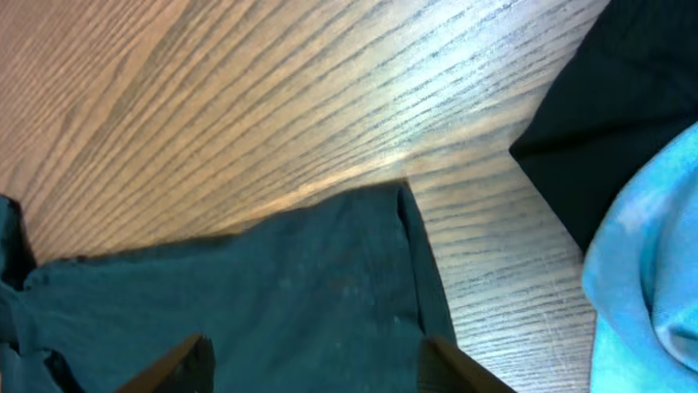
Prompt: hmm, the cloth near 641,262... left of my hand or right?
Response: The answer is right.

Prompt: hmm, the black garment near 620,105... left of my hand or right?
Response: The answer is right.

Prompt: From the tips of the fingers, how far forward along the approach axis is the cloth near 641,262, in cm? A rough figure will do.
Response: 5 centimeters or so.

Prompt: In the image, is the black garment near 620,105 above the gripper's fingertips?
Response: Yes.

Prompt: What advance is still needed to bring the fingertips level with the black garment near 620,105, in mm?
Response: The black garment near 620,105: 67 millimeters.

